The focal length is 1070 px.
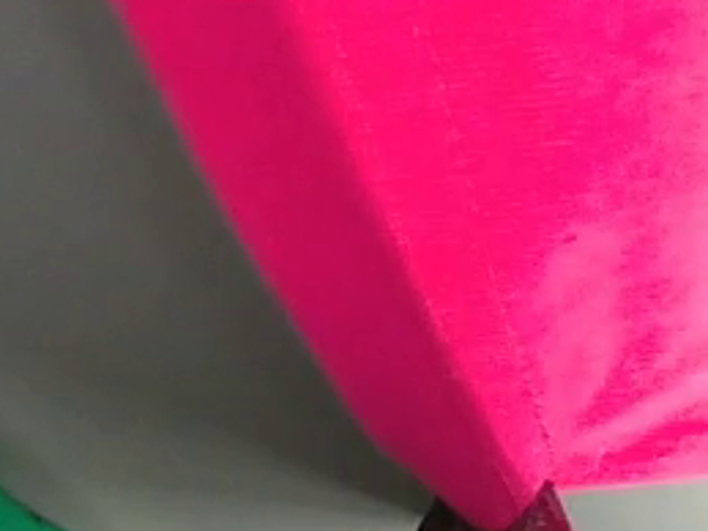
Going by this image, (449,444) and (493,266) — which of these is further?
(449,444)

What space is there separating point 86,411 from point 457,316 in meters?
0.045

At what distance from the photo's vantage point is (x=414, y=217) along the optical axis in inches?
4.06

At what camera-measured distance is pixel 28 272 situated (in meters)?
0.109

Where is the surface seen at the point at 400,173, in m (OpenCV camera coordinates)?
(0.004, -0.008, 0.099)

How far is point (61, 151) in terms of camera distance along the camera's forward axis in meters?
0.097

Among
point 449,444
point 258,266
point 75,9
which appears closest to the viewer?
point 75,9

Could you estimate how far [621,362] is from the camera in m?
0.123

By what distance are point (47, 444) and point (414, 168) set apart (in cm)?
6.1

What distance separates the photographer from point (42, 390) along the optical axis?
123 millimetres

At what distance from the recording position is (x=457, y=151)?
0.098 metres

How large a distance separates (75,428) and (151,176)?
4.2 centimetres

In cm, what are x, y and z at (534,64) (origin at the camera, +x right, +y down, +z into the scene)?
(1.5, -1.7, 9.1)

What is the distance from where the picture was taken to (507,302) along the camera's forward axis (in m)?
0.114

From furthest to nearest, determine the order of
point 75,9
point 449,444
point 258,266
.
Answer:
point 449,444
point 258,266
point 75,9

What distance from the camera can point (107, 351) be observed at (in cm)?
11.8

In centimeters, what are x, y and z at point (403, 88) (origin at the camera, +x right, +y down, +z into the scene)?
(0.4, -1.5, 9.3)

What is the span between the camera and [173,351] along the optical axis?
119 mm

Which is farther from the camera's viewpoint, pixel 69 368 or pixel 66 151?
pixel 69 368

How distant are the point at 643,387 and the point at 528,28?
0.055m

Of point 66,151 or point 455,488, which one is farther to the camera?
point 455,488

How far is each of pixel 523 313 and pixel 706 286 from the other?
0.066 feet
